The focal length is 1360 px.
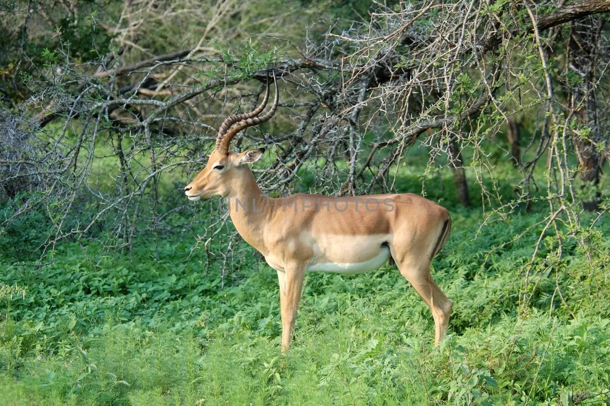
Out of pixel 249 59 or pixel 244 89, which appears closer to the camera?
pixel 249 59

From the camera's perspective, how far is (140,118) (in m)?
21.3

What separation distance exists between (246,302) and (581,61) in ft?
20.7

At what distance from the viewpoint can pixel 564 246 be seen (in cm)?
1340

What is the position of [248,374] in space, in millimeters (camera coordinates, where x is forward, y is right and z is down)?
(9000, -371, 1127)

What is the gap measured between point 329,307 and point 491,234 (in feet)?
11.7

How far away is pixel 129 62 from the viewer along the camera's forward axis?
28.0 m

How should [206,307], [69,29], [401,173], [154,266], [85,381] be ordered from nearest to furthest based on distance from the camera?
1. [85,381]
2. [206,307]
3. [154,266]
4. [69,29]
5. [401,173]

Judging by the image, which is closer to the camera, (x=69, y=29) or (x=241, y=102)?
(x=241, y=102)

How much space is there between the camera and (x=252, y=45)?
14031mm

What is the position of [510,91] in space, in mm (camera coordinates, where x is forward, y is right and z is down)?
(10445, 1574, -856)

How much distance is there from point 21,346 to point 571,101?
585 cm

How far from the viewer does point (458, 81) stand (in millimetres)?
11562

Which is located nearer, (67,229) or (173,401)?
(173,401)

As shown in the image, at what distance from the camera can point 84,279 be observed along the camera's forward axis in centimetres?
1302

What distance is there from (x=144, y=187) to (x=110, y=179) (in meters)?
9.28

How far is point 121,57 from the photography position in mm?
26594

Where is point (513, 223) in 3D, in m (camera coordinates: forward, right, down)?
(15.73, 2.41, 0.24)

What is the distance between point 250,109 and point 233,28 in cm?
1318

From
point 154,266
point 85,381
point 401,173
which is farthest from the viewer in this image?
point 401,173

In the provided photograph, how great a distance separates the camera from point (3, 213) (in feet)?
48.0

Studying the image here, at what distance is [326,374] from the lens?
28.9 ft

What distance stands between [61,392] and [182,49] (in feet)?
55.7
